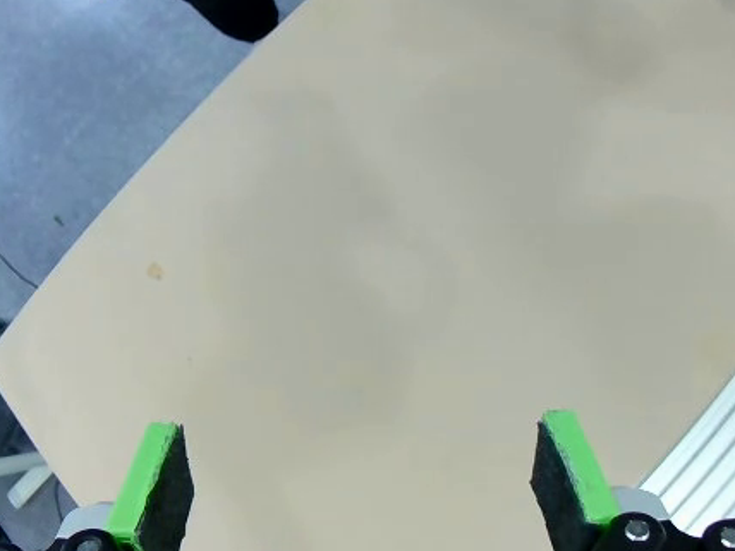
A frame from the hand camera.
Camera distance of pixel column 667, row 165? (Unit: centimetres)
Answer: 56.8 cm.
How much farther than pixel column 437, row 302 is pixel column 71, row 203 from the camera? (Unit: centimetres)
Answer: 109.3 cm.
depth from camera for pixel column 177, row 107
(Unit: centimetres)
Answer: 165.9 cm.
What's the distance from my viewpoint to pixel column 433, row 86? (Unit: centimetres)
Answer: 61.8 cm.
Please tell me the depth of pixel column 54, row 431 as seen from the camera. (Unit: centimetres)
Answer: 64.3 cm.
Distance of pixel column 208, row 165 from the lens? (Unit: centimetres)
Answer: 64.9 cm.
